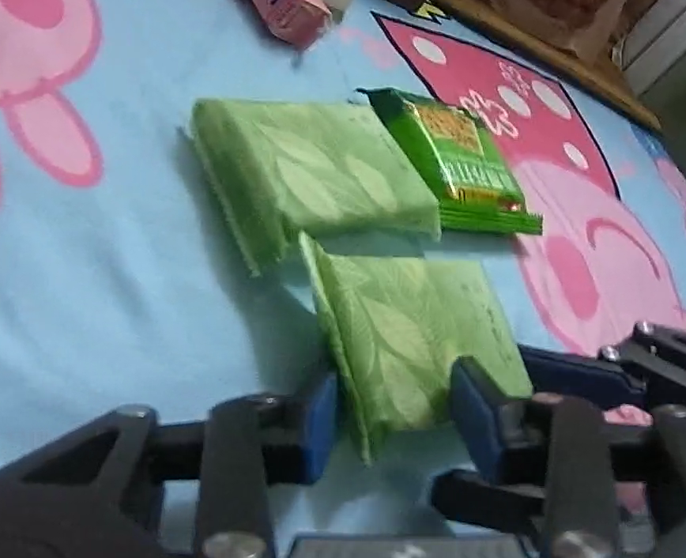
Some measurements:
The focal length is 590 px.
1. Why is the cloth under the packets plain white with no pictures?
It's actually light blue with pink cartoon figures
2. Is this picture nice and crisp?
No, it looks somewhat soft and blurry, especially around the gripper in the foreground.
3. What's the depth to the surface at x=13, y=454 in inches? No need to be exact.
It's about 4 inches away.
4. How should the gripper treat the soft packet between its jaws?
Squeeze gently and lift slowly
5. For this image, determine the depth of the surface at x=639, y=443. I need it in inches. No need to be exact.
Roughly 3 inches.
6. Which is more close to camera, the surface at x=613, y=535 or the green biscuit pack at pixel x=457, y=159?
The nearer one is the surface at x=613, y=535.
